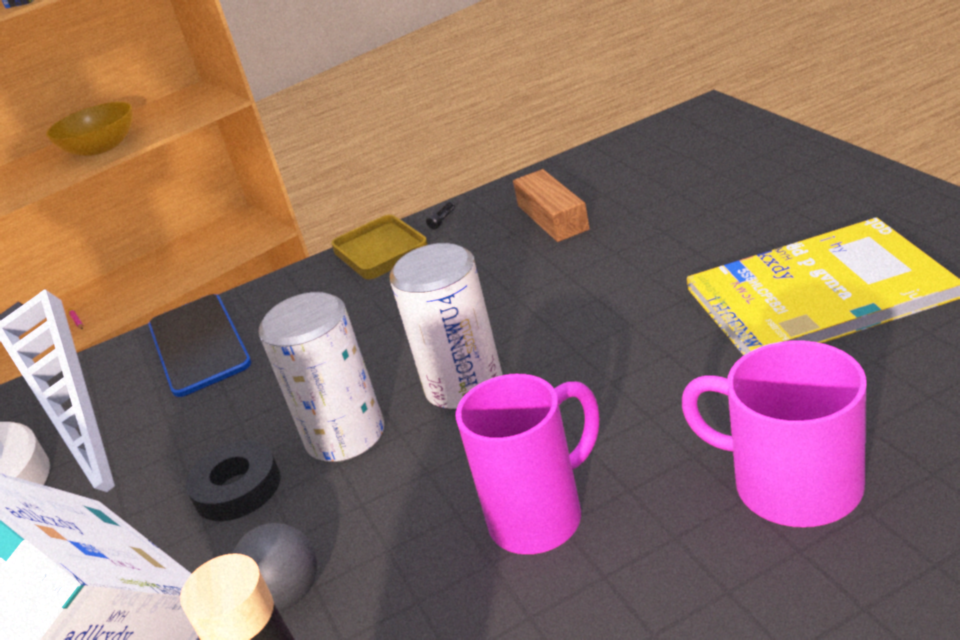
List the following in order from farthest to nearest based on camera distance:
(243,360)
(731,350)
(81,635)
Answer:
(243,360)
(731,350)
(81,635)

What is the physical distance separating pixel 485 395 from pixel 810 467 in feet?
0.683

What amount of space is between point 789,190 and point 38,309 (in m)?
0.715

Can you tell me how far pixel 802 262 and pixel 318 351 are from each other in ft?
1.373

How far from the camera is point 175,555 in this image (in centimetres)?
72.7

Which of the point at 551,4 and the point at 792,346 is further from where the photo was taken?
the point at 551,4

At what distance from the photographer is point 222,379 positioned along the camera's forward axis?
903mm

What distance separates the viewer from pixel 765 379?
2.159ft

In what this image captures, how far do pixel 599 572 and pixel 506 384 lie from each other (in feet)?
0.441

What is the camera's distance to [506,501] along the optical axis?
632 mm

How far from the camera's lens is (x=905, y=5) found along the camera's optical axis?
3.573 metres

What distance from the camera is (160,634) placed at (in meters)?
0.487

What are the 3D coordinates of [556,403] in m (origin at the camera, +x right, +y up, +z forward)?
(0.048, -0.052, 0.620)

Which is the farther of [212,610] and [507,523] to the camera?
[507,523]

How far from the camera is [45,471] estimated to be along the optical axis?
832mm

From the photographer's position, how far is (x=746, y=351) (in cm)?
77.7

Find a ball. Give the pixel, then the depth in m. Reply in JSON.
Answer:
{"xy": [281, 561], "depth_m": 0.632}

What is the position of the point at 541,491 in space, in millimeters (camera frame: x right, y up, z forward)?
(39, -109, 628)
